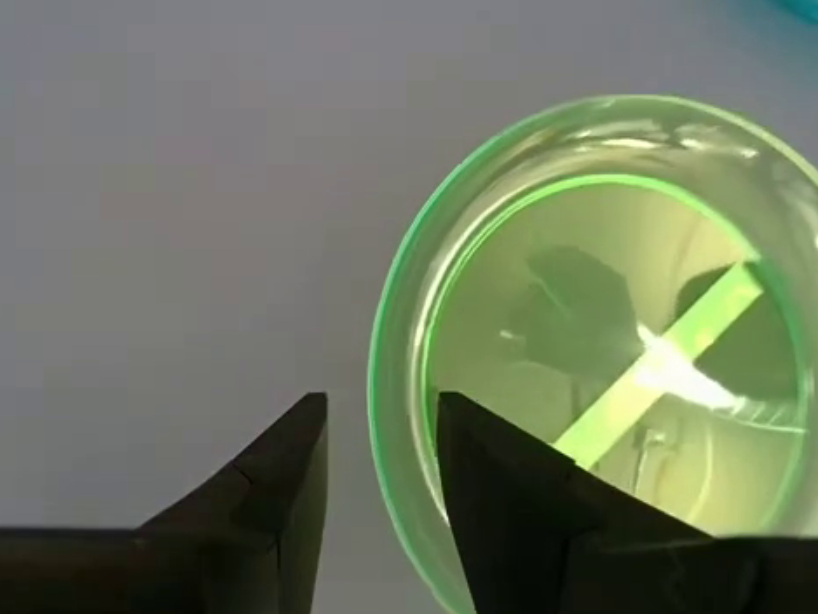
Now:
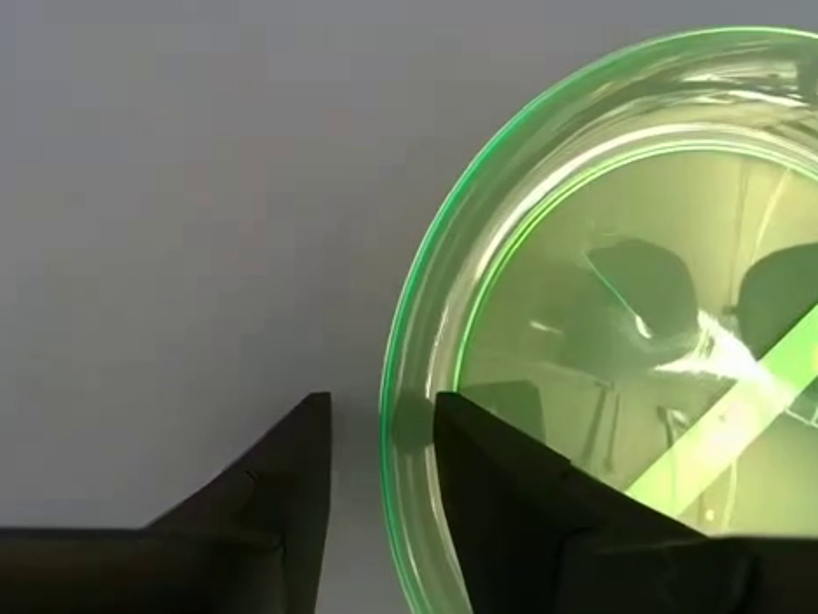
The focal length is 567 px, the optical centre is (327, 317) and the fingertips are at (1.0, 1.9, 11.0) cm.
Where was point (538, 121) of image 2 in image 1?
[480, 164]
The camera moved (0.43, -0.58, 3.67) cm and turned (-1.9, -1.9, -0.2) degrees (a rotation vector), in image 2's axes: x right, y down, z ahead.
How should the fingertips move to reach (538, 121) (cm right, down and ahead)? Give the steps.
Match in image 1: (480, 164)
Lens distortion: small
Corrected for the turn = (480, 164) rotated by (1.9, 1.9, 0.2) degrees = (503, 143)
Parallax in x = 503 - 538 = -35 px
Pixels from centre = 503 - 327 = 176 px
Depth = (focal length * move right - pixels from centre * move ahead) / parallax = (567 * 0.43 - 176 * 3.67) / (-35) = (243.81 - 645.92) / (-35) = -402.11 / (-35) = 11.5 cm
Right of the camera = (x - centre x) * depth / focal length = (538 - 327) * 11.5 / 567 = 4.3 cm
Down from the camera = (y - centre y) * depth / focal length = (121 - 317) * 11.5 / 567 = -4.0 cm
From the fingertips = (right, down, depth) - fingertips = (4.3, -4.0, 11.5) - (1.0, 1.9, 11.0) = (3.3, -5.9, 0.5) cm
Between the fingers? no
